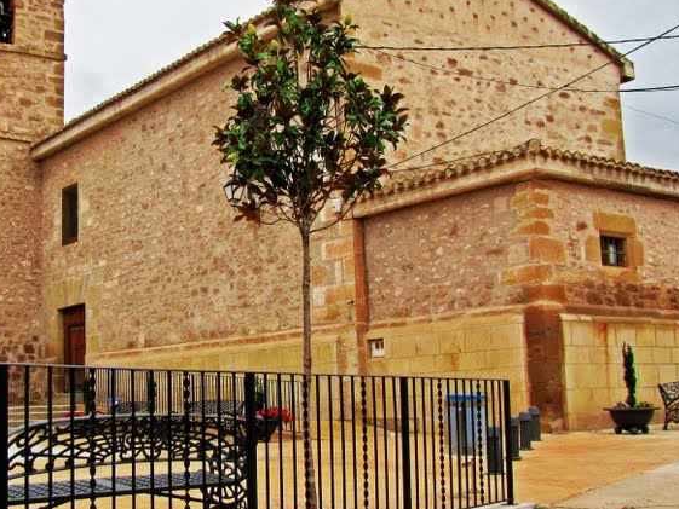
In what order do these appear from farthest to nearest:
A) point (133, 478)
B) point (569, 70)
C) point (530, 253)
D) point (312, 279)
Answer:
point (569, 70) → point (312, 279) → point (530, 253) → point (133, 478)

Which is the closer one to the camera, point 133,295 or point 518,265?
point 518,265

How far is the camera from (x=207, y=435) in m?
5.12

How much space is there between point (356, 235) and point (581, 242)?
296 centimetres

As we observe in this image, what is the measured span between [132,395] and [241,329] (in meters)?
11.1

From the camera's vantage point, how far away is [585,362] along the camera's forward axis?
12378mm

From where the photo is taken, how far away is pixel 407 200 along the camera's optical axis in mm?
13319

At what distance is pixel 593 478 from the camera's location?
8302mm

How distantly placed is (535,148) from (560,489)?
540cm

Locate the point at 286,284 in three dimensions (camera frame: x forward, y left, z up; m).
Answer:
(14.52, 0.77, -0.43)

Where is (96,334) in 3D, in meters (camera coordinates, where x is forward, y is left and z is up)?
(18.61, 4.55, -1.50)

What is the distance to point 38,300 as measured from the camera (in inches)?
789

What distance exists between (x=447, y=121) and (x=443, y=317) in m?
3.49

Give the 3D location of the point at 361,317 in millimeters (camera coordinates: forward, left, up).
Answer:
(13871, -287, -857)

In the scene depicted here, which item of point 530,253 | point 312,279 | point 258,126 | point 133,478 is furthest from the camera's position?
point 312,279

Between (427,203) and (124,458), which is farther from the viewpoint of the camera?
(427,203)

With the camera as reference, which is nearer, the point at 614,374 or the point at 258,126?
the point at 258,126

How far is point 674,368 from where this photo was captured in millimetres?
13771

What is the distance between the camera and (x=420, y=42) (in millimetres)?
15065

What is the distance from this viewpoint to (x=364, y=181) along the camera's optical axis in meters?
7.24

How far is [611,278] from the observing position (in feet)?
43.2

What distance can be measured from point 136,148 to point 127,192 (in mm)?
814

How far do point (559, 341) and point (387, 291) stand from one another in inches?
101
